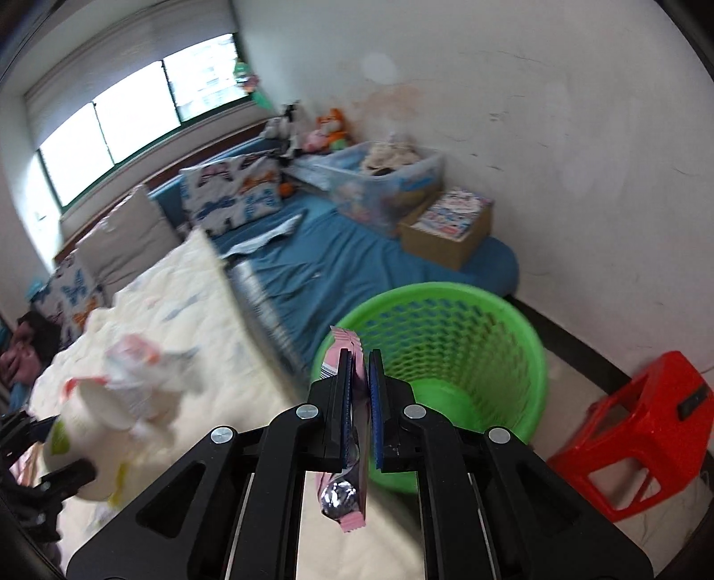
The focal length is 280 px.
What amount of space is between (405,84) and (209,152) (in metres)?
1.456

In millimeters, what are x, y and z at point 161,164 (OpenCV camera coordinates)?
(-1536, -963, 1569)

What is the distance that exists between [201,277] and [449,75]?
2.854ft

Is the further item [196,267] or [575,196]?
[575,196]

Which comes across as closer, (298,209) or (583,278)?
(583,278)

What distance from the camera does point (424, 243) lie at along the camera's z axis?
79.1cm

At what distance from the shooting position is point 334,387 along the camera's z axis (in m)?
0.092

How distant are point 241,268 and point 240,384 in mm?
824

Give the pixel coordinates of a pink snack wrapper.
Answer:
(346, 490)

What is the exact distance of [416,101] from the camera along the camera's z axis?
800 mm

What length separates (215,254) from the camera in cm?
47.2

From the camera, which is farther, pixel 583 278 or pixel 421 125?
pixel 421 125

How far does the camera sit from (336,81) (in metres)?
1.039

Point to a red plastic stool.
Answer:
[643, 428]

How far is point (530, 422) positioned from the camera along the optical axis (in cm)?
20.8

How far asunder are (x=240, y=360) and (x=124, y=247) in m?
1.432

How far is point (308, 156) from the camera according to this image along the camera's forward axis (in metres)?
1.328

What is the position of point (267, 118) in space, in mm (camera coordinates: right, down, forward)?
(-760, -1414, 1886)

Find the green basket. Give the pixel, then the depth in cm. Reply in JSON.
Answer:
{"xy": [504, 352], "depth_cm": 33.1}

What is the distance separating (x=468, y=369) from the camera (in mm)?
426
